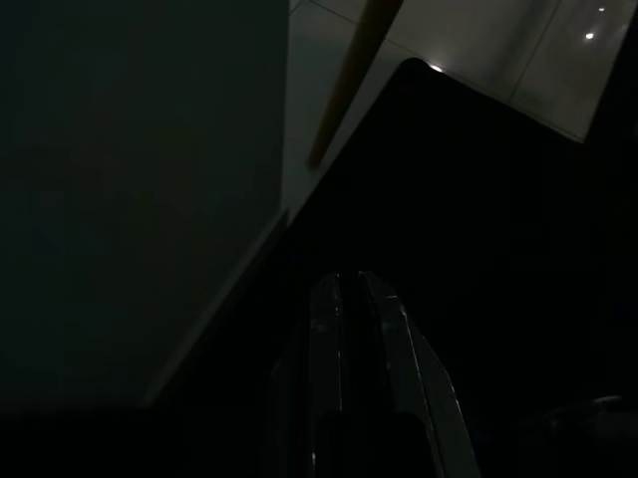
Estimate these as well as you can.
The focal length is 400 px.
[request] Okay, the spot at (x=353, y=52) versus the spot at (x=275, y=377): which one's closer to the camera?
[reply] spot at (x=275, y=377)
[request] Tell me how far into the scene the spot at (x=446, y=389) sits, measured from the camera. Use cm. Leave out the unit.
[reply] 7.1
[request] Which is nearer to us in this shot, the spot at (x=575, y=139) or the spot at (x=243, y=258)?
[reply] spot at (x=243, y=258)
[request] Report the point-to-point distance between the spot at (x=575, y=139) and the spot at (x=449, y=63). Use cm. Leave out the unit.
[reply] 35.2
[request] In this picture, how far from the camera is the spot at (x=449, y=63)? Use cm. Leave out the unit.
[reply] 98.4
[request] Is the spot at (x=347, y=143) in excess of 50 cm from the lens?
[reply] Yes
